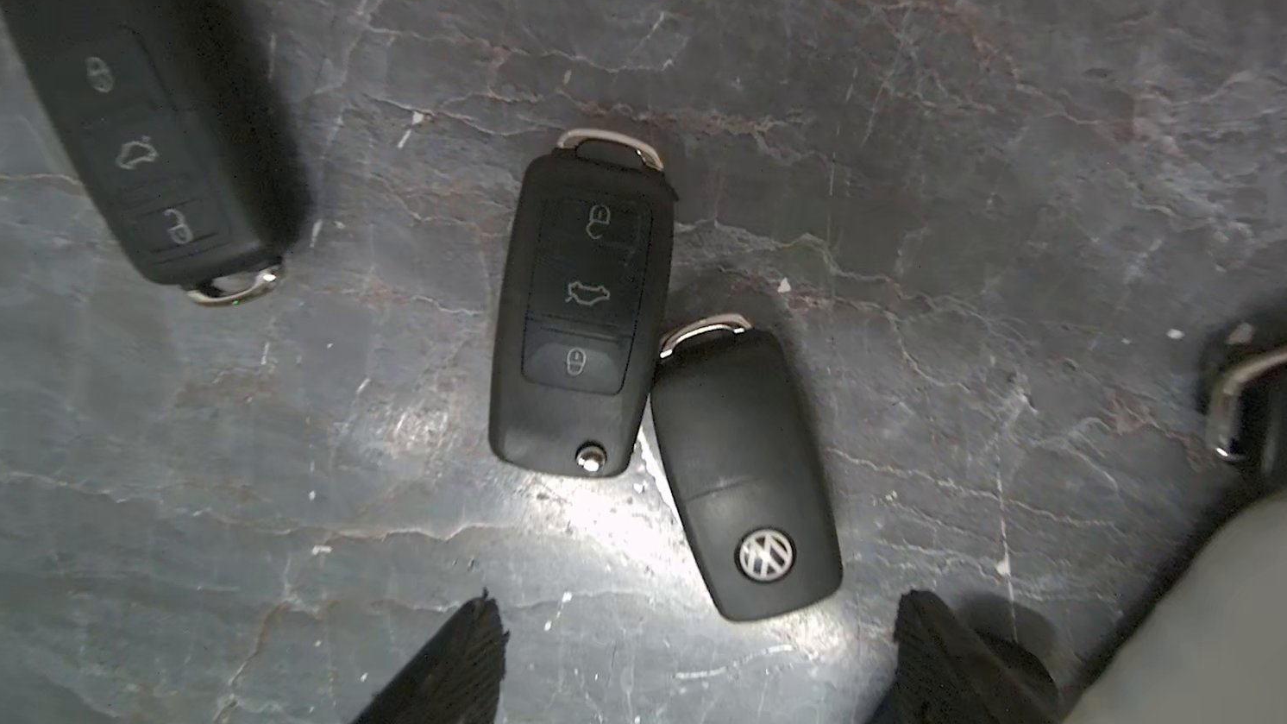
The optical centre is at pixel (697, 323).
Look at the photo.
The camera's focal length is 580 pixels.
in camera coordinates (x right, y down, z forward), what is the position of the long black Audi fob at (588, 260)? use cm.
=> -2.2, -0.9, 11.5
